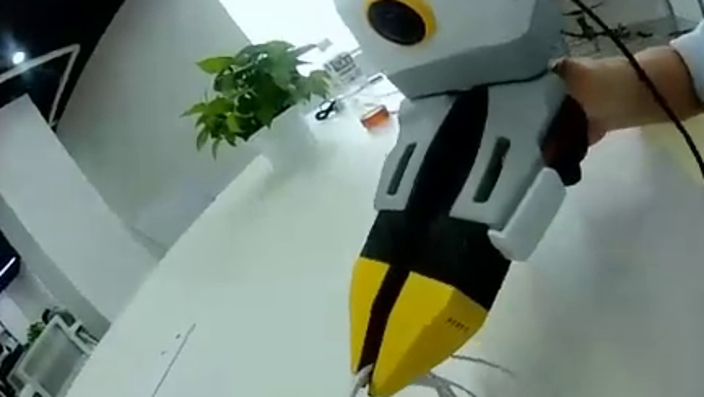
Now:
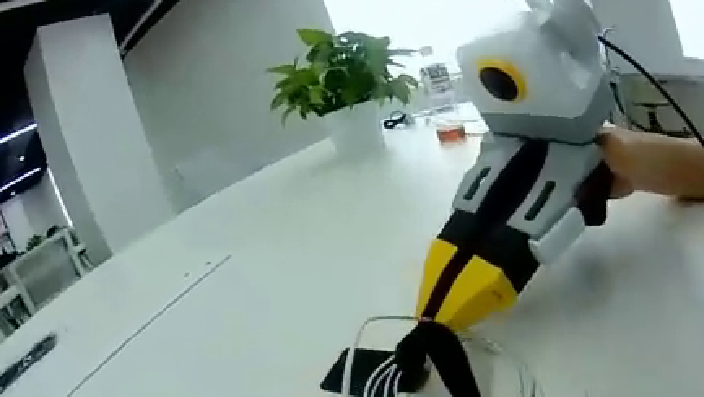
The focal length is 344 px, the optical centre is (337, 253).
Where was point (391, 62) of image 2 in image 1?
[299, 62]
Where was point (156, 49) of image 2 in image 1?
[84, 109]
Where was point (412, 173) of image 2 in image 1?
[341, 180]
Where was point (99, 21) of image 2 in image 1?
[21, 104]
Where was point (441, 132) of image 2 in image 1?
[364, 120]
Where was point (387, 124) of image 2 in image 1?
[319, 116]
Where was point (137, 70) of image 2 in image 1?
[72, 136]
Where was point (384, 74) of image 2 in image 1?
[293, 79]
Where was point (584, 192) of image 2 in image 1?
moved
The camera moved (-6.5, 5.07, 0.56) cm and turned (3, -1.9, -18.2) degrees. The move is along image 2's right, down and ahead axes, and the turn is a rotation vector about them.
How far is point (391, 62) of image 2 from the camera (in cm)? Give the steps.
Same point in image 1: (299, 62)
Lens distortion: too large to triangulate
Depth: about 75.6 cm
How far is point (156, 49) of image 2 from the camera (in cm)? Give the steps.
Same point in image 1: (84, 109)
Lens distortion: too large to triangulate
Depth: about 251.8 cm
